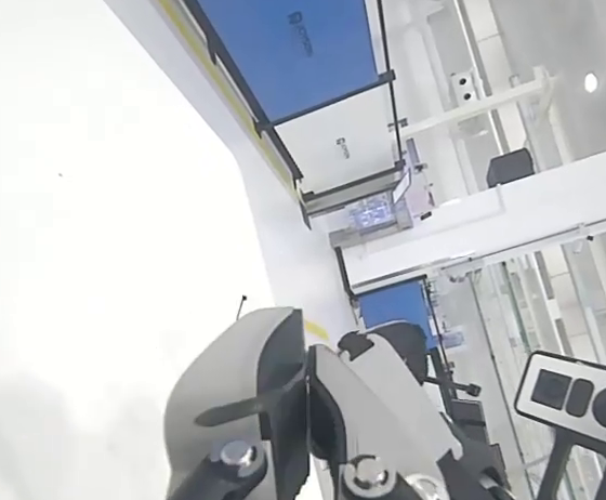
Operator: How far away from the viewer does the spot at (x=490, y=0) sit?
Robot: 471.3 centimeters
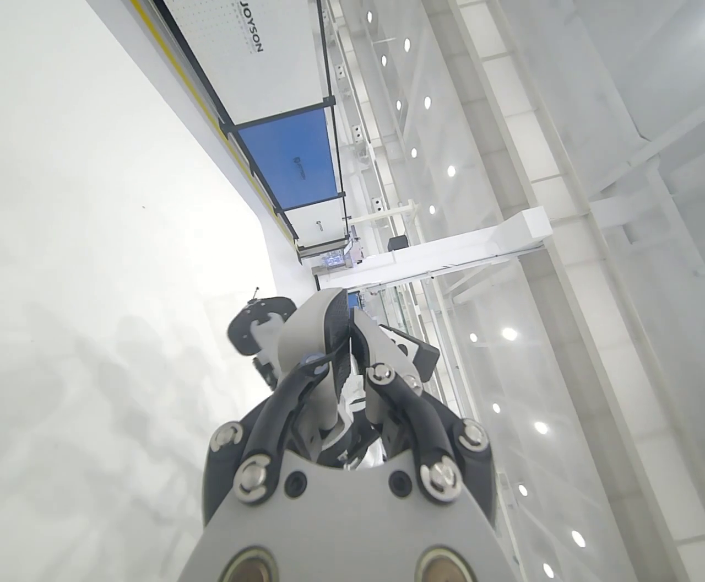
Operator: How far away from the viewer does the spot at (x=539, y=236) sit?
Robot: 260.1 centimeters
